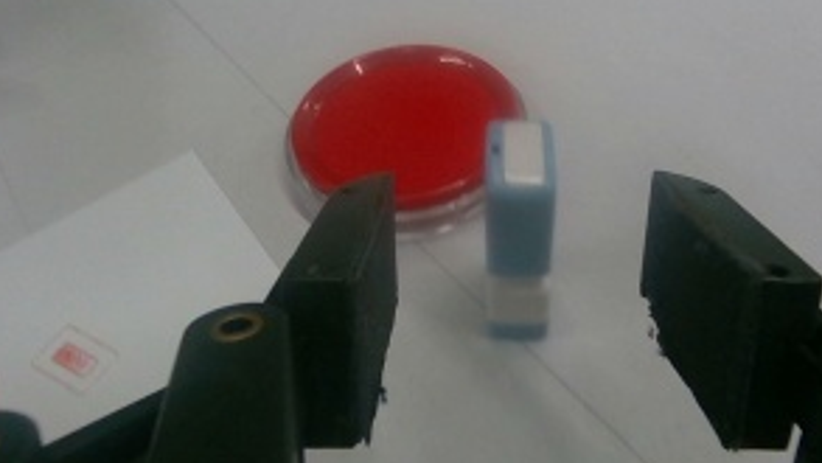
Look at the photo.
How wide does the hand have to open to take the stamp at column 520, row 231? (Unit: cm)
1.4 centimeters
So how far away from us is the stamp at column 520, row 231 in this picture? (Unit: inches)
5.3 inches
